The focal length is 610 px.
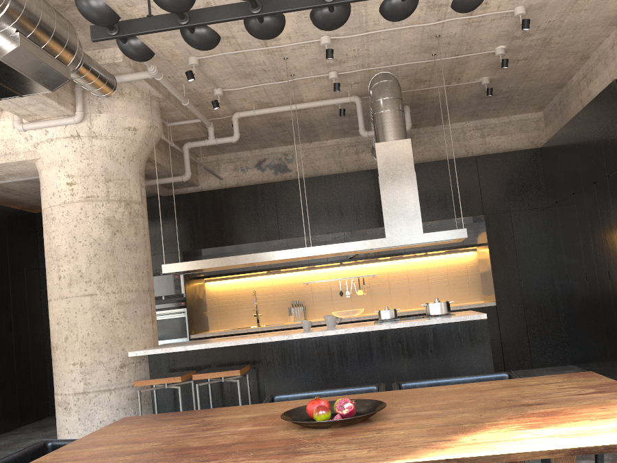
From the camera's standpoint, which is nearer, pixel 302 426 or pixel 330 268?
pixel 302 426

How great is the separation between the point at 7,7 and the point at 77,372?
3.56m

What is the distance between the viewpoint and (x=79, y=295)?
6.10 metres

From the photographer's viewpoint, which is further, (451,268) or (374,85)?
(451,268)

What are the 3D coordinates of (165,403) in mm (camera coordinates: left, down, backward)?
(1475, 1777, -6273)

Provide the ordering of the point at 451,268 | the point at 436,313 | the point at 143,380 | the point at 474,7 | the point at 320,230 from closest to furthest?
the point at 474,7 → the point at 143,380 → the point at 436,313 → the point at 320,230 → the point at 451,268

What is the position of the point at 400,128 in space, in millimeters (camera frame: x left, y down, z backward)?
(-950, -1066, -6281)

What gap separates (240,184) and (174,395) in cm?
445

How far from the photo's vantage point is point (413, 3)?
8.95 ft

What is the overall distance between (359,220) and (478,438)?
6.77 meters

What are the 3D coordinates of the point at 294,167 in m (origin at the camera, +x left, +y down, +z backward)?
(0.23, -1.04, -9.89)

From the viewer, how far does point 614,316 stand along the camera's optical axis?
21.0 feet

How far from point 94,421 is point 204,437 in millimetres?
4019

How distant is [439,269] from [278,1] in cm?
732

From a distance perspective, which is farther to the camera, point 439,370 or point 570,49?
point 570,49

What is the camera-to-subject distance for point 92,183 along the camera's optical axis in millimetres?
6253

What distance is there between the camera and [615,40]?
257 inches

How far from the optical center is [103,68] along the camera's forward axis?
539 cm

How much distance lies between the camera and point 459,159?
8.56 m

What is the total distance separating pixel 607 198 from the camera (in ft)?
20.4

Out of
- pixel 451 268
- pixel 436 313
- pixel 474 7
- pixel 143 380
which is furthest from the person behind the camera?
pixel 451 268

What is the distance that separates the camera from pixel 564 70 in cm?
770

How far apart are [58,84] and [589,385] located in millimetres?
4134
